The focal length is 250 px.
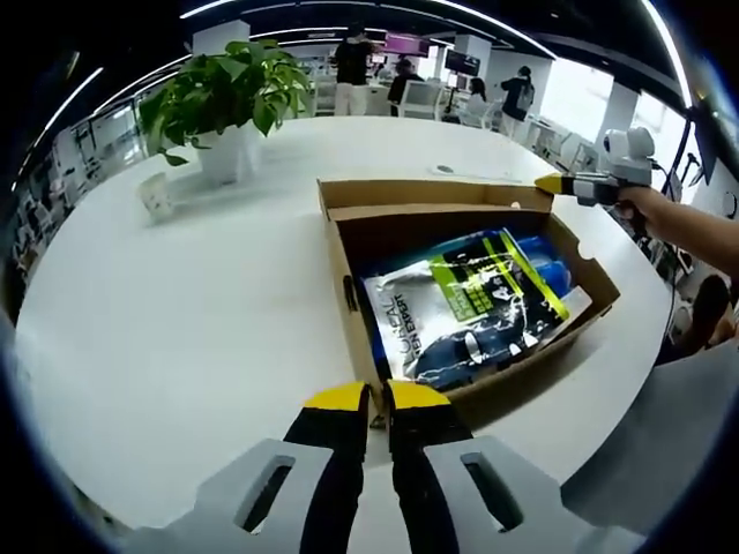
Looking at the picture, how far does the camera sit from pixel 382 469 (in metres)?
0.15

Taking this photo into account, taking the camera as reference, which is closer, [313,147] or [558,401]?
[558,401]

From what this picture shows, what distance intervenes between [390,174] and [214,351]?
1.432 ft

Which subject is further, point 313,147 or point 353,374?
point 313,147

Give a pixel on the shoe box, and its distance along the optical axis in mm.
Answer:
(398,229), 226 mm

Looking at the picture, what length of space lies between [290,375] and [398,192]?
29.2 cm

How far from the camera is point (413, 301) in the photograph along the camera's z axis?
0.695 ft

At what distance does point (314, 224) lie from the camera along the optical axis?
34.2cm

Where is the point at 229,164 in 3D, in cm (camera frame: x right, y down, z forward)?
(-29.8, -22.0, 38.6)

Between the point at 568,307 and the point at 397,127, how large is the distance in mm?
816

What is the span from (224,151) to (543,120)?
19.207 ft

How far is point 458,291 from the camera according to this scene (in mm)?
210

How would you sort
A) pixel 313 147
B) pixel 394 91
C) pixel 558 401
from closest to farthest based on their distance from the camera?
pixel 558 401
pixel 313 147
pixel 394 91

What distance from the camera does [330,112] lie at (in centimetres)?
244.5

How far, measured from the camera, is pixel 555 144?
3.28 metres

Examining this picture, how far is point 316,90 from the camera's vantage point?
2.23m

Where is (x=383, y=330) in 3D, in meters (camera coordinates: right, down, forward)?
(0.005, 0.046, 0.200)

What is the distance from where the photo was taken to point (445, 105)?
312.9 cm

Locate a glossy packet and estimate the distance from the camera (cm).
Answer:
[462,312], 19.7 cm

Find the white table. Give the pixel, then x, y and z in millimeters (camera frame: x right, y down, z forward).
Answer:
(186, 324), at (-220, 57, 212)

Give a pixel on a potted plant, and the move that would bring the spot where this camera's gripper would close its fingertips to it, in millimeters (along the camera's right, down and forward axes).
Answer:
(221,99), offset (-251, -333, 131)
